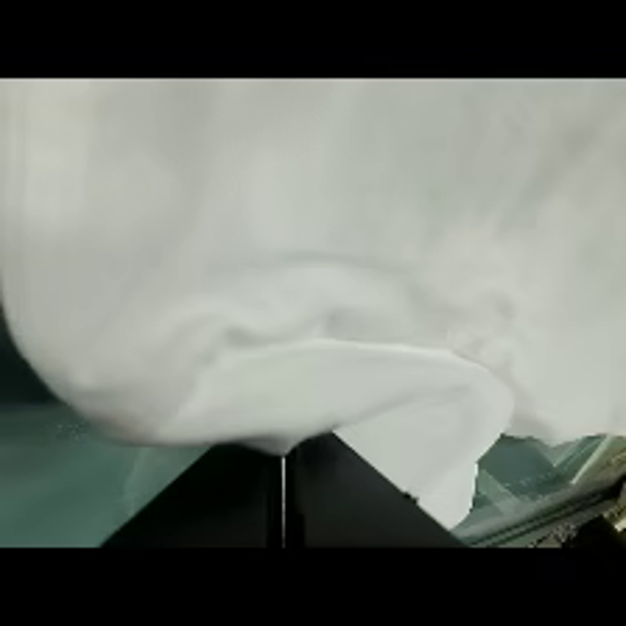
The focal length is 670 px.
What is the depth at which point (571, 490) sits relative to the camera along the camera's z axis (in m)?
0.558

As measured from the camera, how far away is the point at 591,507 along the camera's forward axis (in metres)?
0.657

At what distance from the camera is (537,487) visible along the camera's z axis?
0.477 m

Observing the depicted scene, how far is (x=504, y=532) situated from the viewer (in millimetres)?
517

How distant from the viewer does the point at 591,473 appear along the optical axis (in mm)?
553
